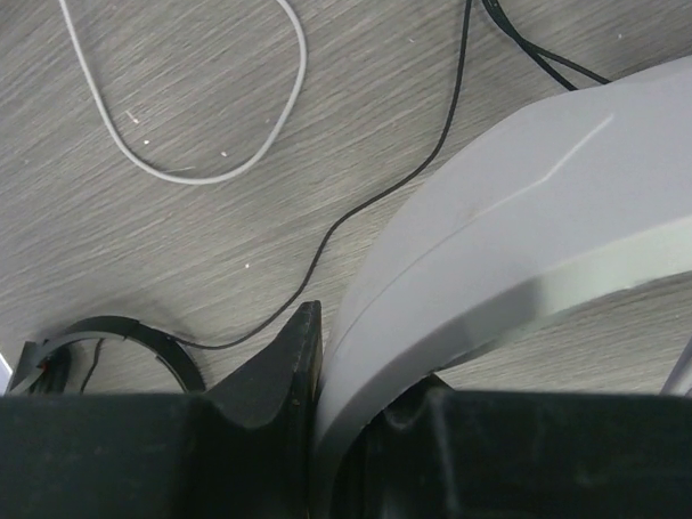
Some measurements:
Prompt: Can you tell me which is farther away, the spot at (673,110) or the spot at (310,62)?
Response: the spot at (310,62)

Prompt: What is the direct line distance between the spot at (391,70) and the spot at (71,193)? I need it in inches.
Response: 9.5 inches

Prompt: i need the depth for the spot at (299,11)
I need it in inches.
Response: 10.3 inches

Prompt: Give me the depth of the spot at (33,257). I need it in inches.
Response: 14.9 inches

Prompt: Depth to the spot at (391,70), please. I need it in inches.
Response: 10.2 inches

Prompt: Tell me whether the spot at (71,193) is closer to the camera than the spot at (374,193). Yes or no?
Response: no

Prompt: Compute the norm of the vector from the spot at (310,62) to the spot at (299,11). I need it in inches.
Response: 1.0 inches

